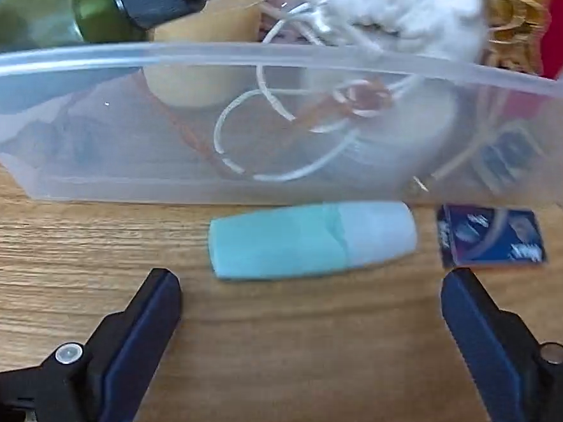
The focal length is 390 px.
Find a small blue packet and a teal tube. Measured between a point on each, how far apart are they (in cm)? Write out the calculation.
Small blue packet: pixel (491, 244), depth ≈ 14.4 cm
Teal tube: pixel (313, 241), depth ≈ 12.7 cm
Difference in the image plane ≈ 7.2 cm
Depth difference = 14.4 - 12.7 = 1.7 cm
Straight-line distance = √(difference in the image plane² + depth difference²) = √(7.2² + 1.7²) = 7.4 cm
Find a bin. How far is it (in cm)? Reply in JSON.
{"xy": [249, 55], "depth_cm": 8.1}
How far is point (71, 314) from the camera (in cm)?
10.8
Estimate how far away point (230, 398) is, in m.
0.104
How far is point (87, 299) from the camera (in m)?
0.112
